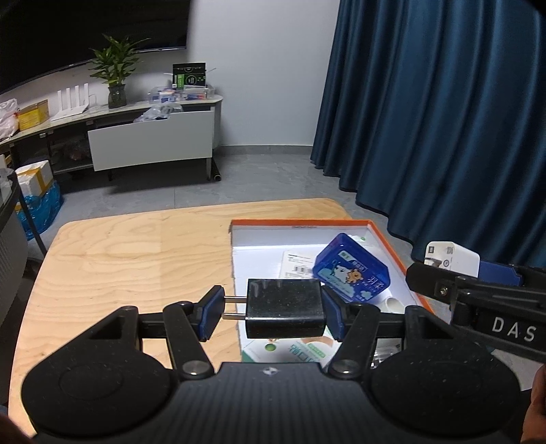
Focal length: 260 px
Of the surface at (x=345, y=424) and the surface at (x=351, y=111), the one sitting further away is the surface at (x=351, y=111).
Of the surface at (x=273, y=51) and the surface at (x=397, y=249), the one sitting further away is the surface at (x=273, y=51).
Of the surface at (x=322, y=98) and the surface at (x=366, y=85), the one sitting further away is the surface at (x=322, y=98).
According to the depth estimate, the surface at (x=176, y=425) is 3.8 centimetres from the camera.
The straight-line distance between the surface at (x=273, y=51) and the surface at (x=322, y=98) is 43.1 centimetres.
